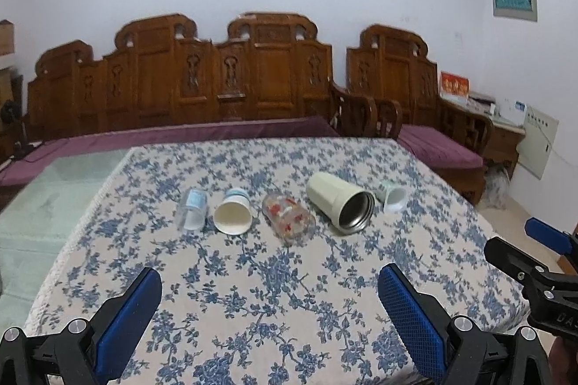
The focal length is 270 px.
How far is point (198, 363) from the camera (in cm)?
27.9
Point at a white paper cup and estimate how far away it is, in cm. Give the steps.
Pixel: (233, 213)
Edges: (214, 211), (251, 211)
Span in the image = 251 - 214 = 37 px
Actual span ≈ 6.6 cm
Distance = focal length * actual span / span in the image = 270 * 6.6 / 37 = 48.2 cm
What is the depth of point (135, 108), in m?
1.409
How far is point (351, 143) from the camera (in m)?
0.916
